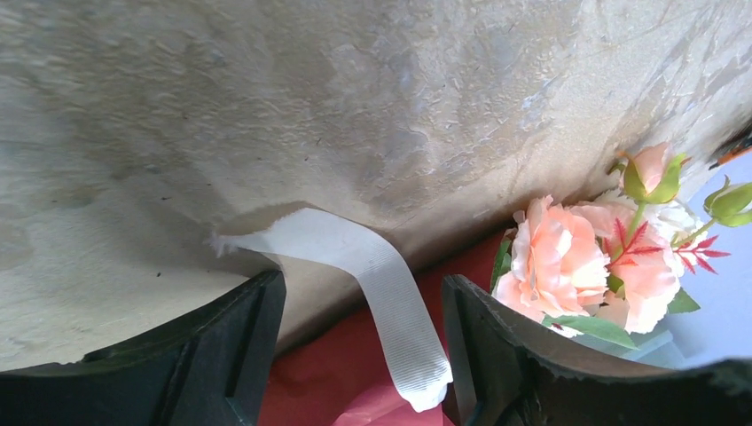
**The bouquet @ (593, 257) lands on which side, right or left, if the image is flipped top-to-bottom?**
Right.

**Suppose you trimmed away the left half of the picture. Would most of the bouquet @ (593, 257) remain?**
Yes.

